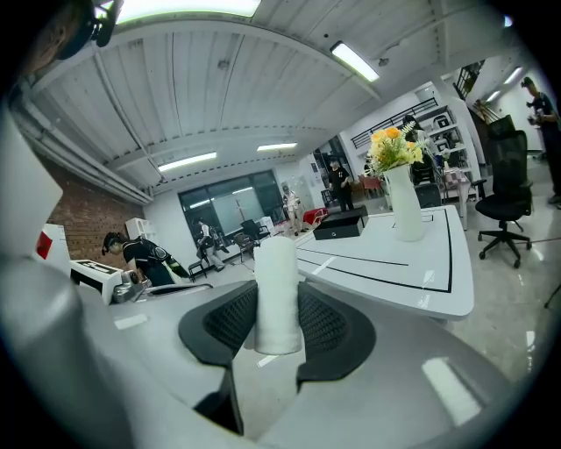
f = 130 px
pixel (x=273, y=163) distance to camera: 4.8 m.
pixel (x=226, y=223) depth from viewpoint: 4.3 m.
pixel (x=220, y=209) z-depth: 4.3 m.
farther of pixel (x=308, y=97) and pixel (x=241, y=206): Pixel (x=241, y=206).
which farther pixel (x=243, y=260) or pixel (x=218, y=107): Pixel (x=243, y=260).
